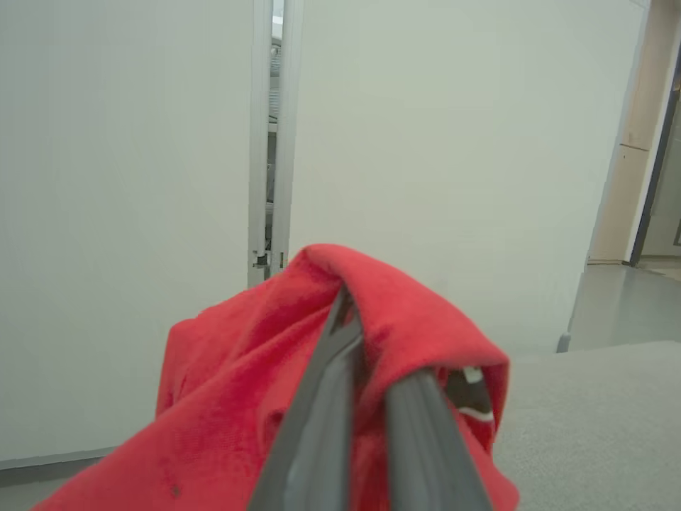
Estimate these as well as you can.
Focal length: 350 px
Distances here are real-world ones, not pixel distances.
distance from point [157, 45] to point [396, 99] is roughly 44.7 cm
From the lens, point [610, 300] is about 217.8 cm away.
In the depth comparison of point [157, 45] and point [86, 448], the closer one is point [157, 45].
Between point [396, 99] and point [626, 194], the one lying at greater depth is point [626, 194].
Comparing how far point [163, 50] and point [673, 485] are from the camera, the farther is point [163, 50].
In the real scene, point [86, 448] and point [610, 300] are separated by 273.2 cm, point to point.
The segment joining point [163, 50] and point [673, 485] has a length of 92.0 cm.
